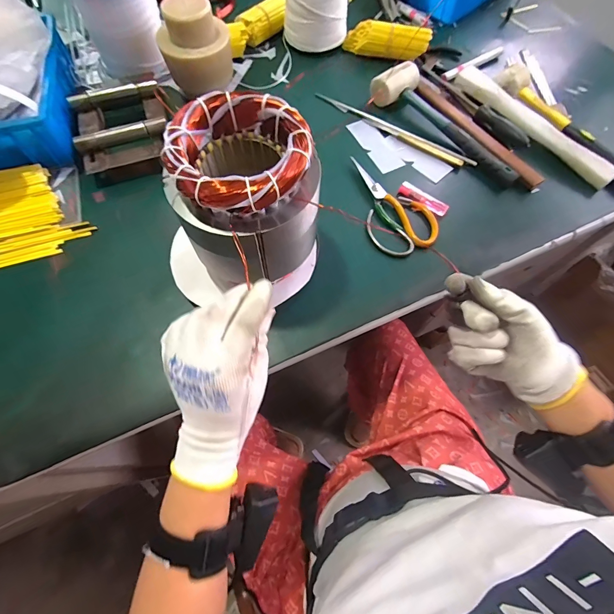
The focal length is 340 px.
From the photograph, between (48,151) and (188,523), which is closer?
(188,523)

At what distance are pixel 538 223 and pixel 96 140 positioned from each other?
2.263ft

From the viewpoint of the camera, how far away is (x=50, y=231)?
48.2cm

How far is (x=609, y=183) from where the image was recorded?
546mm

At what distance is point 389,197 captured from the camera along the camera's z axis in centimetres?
51.1

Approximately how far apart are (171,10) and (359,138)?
1.092ft

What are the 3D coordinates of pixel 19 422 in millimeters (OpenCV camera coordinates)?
(-326, 131, 384)

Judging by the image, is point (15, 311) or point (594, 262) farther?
point (594, 262)

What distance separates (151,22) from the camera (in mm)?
573

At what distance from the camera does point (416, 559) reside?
24.3 cm

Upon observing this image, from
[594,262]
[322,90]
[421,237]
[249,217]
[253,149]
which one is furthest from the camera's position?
[594,262]

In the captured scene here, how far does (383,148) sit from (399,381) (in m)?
0.42

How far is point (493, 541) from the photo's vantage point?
23.2cm

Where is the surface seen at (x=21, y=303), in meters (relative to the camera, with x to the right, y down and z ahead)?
(-0.367, -0.004, 0.436)

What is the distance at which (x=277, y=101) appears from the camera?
329 millimetres

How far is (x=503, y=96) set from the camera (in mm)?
563

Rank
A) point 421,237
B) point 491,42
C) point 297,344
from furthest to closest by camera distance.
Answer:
point 491,42
point 421,237
point 297,344

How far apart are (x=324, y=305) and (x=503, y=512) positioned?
0.28 meters

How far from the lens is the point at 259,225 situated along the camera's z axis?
0.33 m

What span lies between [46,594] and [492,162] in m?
1.55

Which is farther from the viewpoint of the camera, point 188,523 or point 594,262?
point 594,262

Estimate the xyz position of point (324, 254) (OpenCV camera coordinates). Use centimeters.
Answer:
(2.5, -7.2, 47.0)

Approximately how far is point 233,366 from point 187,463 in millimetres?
96
